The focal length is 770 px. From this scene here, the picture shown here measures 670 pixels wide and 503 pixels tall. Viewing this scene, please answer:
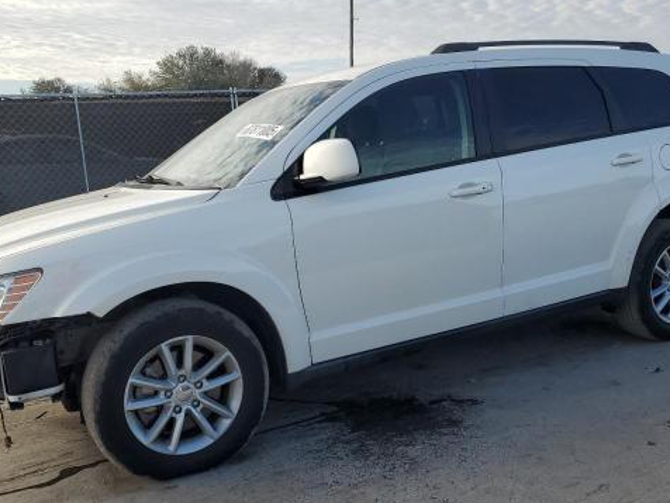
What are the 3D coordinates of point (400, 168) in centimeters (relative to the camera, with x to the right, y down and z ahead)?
(35, -44, 410)

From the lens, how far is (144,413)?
3.57 m

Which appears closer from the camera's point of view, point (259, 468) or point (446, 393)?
point (259, 468)

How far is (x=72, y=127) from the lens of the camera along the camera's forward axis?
10491mm

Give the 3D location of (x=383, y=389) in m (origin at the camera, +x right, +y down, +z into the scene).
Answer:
(0.29, 0.84, 4.64)

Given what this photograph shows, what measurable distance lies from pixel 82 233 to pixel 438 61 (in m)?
2.20

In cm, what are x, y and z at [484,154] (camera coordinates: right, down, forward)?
(84, -54, 435)

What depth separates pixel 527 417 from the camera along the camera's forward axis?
13.4ft

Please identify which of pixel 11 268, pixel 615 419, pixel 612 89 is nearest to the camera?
pixel 11 268

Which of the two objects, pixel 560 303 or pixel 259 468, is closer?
pixel 259 468

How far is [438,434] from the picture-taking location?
3927 mm

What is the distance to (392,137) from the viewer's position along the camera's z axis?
4.14 metres

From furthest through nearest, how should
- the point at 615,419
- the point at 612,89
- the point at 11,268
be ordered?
1. the point at 612,89
2. the point at 615,419
3. the point at 11,268

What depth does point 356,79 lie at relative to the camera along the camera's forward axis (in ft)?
13.7

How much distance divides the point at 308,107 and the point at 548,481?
7.20 ft

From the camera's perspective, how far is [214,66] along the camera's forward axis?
122 feet

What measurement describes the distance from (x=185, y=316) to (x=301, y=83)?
5.79ft

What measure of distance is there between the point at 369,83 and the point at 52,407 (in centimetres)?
272

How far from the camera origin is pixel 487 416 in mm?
4146

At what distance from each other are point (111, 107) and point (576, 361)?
26.6 ft

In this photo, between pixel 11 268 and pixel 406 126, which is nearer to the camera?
pixel 11 268

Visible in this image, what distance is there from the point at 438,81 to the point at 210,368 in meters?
2.05

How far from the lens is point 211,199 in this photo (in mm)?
3672
